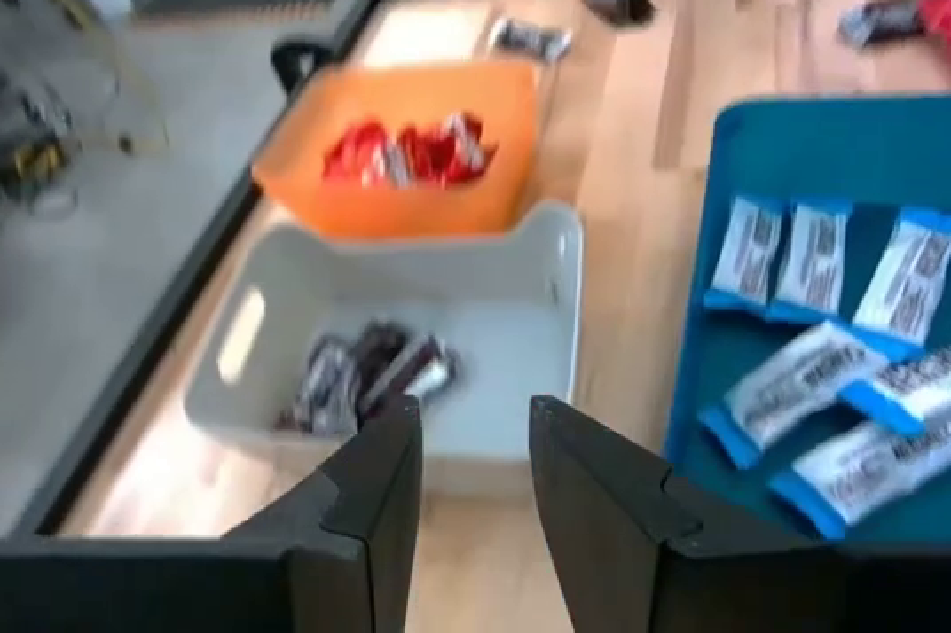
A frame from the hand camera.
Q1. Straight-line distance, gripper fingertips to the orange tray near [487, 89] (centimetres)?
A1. 36.0 centimetres

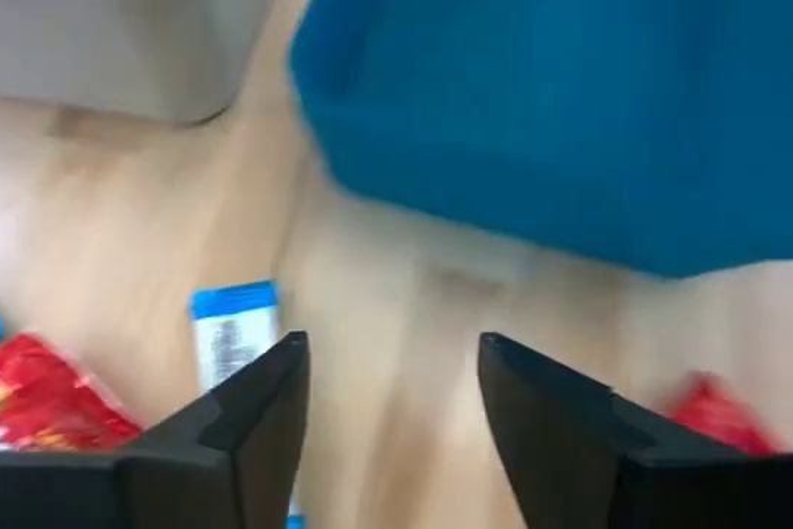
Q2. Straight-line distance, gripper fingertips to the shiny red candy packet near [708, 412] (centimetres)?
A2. 13.5 centimetres

